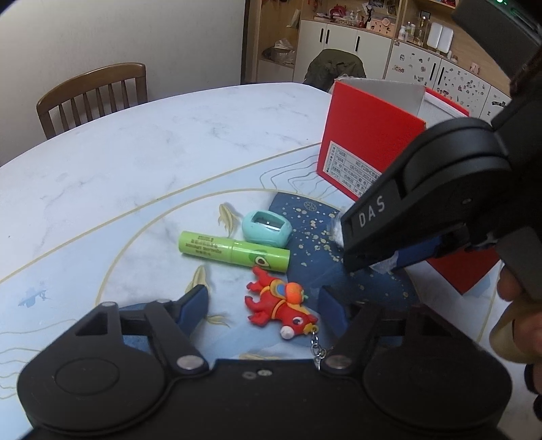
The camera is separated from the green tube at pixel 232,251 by 17.4 centimeters.
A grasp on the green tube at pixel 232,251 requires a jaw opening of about 1.7 centimeters.
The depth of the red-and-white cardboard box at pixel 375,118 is 18.5 centimeters.
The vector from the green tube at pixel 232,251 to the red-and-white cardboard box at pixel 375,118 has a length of 16.0 centimeters.
